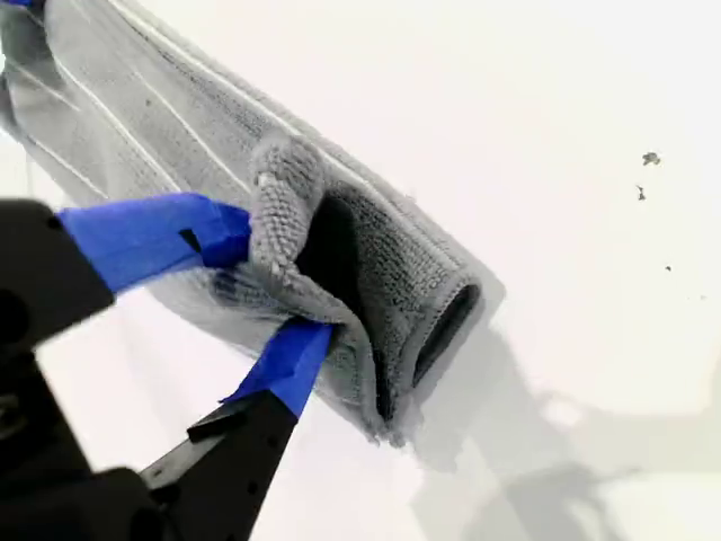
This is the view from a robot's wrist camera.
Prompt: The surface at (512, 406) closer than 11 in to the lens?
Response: yes

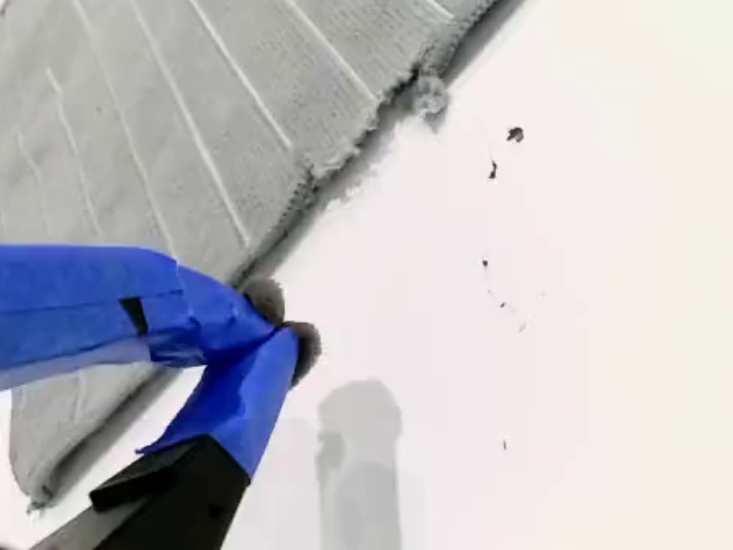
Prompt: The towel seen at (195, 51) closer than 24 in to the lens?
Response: yes

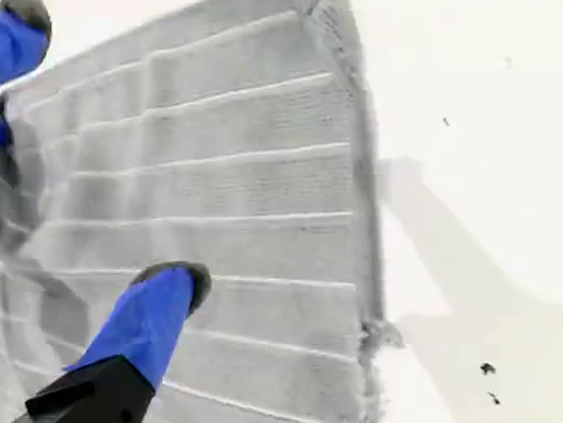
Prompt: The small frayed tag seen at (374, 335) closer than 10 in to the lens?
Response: yes

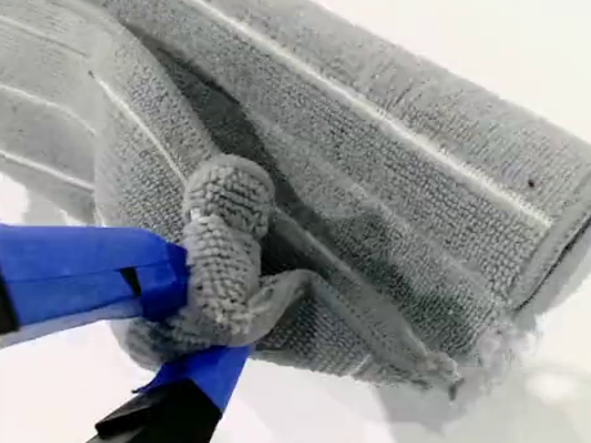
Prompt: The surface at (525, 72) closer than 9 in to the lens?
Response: yes

